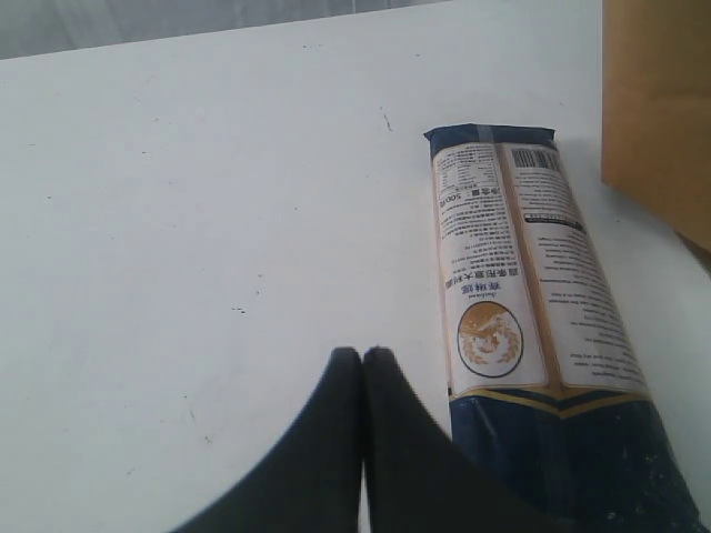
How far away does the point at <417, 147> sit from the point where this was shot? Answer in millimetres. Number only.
445
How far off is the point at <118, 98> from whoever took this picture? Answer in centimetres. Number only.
57.6
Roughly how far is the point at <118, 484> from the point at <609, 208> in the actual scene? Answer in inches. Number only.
12.9
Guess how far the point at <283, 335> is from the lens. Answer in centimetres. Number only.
31.5
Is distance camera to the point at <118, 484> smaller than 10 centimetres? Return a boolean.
False
